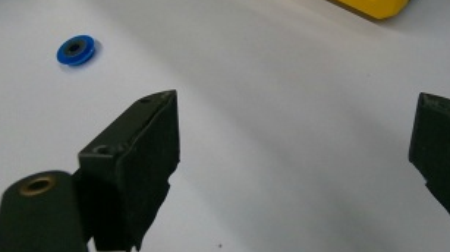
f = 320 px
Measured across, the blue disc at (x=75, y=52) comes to 0.028 meters.
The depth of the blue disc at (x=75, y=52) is 0.242 meters.
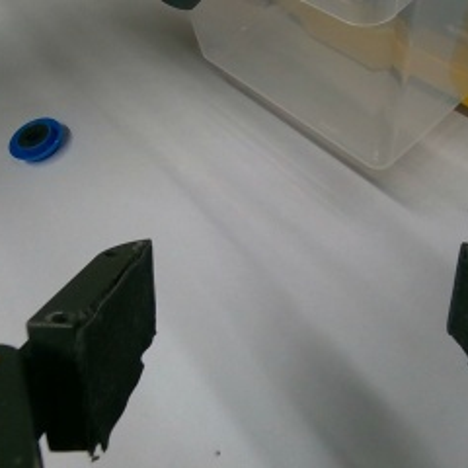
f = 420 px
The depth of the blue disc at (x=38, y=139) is 0.226 meters.
